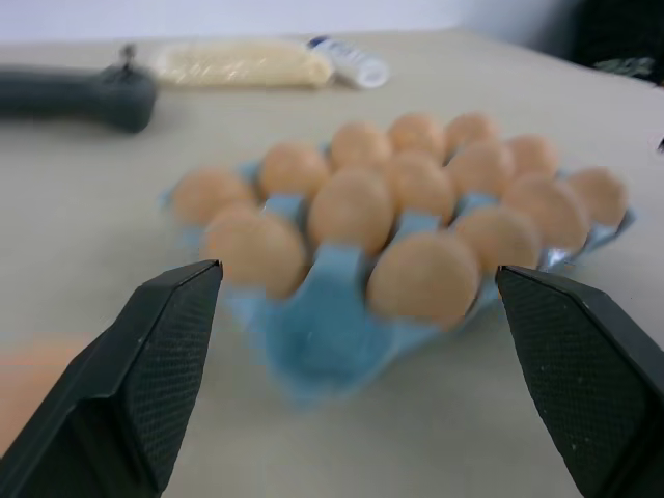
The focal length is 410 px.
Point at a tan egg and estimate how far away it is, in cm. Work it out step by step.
Position in the image: (351, 212)
Edges: (312, 203), (393, 215)
Size in pixels = sqrt((393 - 312)^2 + (215 - 203)^2) = 82 px
Physical size ≈ 3.7 cm
Depth = focal length * physical size / size in pixels = 410 * 3.7 / 82 = 18.5 cm
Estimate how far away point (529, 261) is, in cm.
16.9
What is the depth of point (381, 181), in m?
0.190
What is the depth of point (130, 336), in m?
0.063
